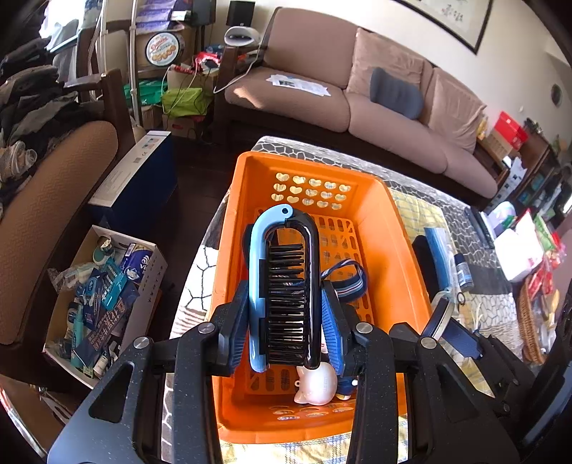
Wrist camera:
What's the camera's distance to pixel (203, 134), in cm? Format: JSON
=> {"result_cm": 111.9}
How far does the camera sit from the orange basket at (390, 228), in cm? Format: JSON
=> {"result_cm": 29.5}
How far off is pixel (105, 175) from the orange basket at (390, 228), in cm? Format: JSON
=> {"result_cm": 75.9}
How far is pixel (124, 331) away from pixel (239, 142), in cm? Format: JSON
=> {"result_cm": 104.4}
